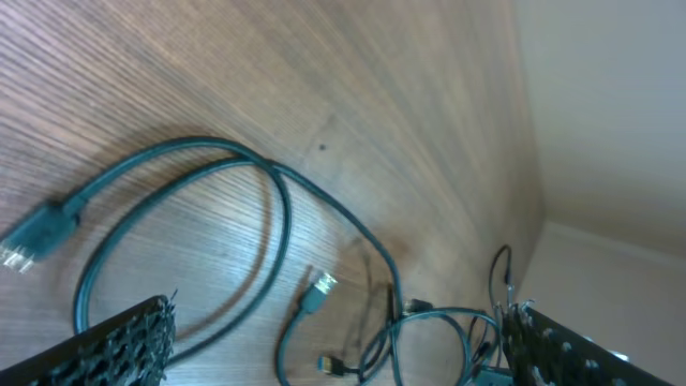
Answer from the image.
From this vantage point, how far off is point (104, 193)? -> The depth is 150 mm.
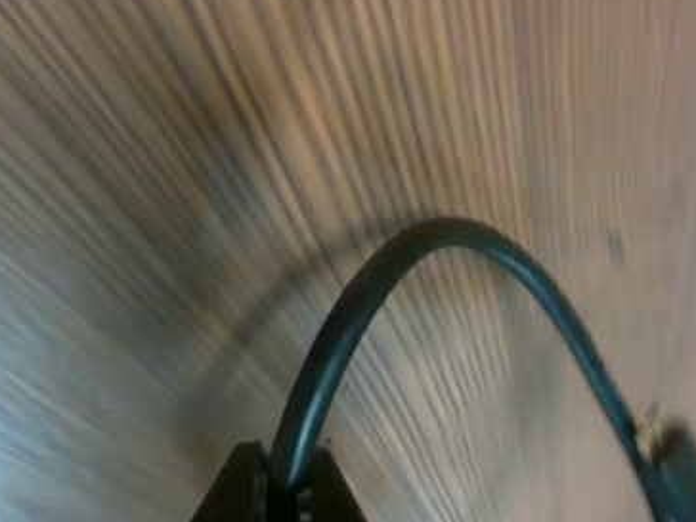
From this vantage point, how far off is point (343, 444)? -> The depth is 173 mm.
